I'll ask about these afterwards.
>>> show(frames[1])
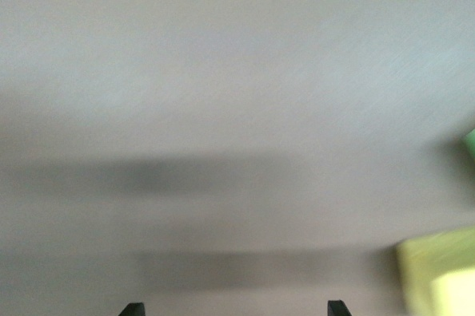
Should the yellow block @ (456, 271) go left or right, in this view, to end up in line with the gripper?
Left
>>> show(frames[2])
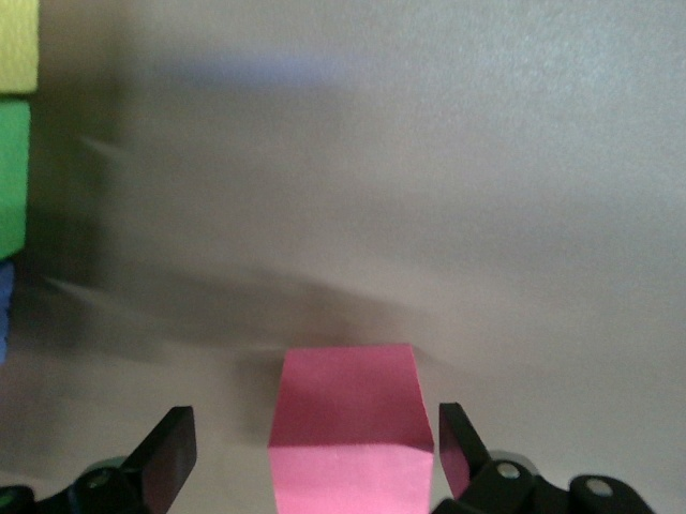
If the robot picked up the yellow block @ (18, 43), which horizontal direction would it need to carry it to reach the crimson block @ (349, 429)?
Right
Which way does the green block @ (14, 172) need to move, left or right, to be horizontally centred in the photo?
Right
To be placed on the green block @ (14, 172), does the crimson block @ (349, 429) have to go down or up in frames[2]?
Up
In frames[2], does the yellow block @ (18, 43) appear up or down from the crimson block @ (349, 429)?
Up
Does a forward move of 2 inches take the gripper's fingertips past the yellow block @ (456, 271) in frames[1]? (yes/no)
Yes
